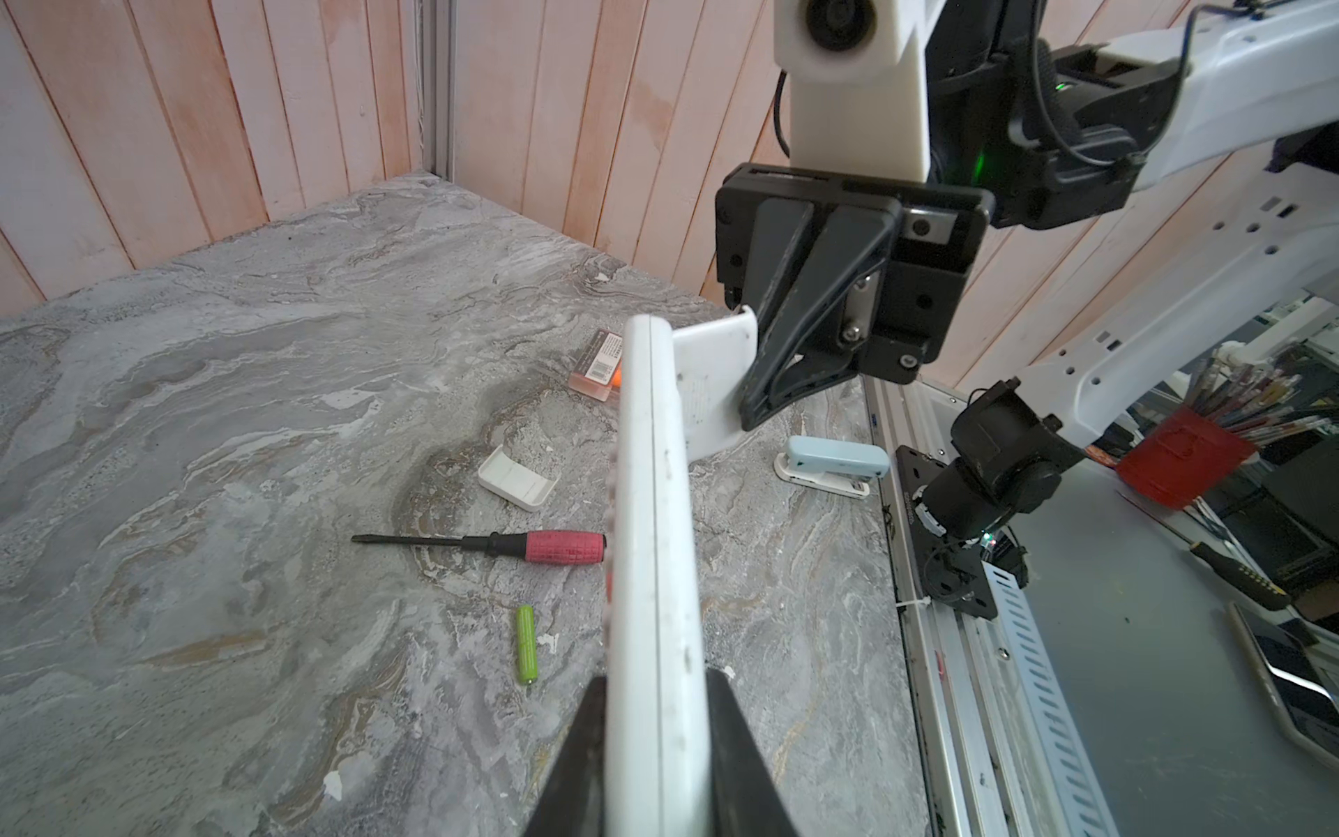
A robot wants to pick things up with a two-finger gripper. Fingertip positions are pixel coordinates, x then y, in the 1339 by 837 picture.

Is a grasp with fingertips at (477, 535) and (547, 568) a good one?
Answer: No

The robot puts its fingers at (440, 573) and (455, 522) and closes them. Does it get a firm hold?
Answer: No

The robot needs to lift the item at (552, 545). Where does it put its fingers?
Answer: [[510, 578], [514, 527]]

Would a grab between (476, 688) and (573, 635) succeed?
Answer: Yes

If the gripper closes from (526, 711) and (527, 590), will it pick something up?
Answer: Yes

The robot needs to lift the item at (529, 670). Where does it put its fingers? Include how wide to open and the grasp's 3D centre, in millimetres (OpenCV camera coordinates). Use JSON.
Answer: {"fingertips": [[524, 580], [524, 725]], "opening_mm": 83, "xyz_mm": [-80, 123, 289]}

